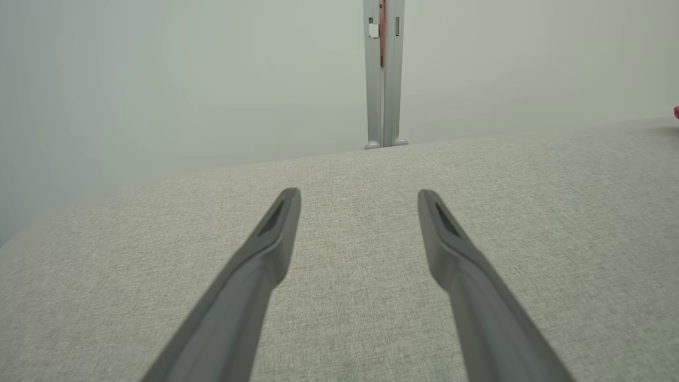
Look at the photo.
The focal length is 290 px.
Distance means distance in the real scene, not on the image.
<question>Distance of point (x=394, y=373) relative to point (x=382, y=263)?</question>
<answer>7.2 centimetres</answer>
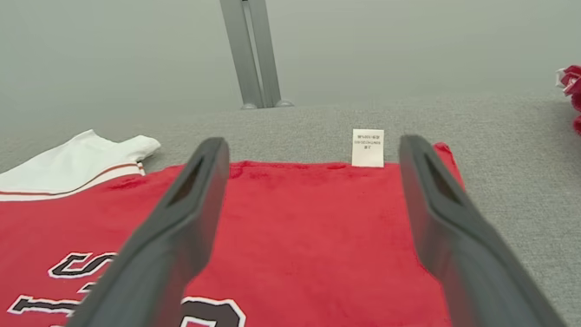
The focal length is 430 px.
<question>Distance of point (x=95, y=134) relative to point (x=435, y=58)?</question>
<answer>56.3 centimetres</answer>
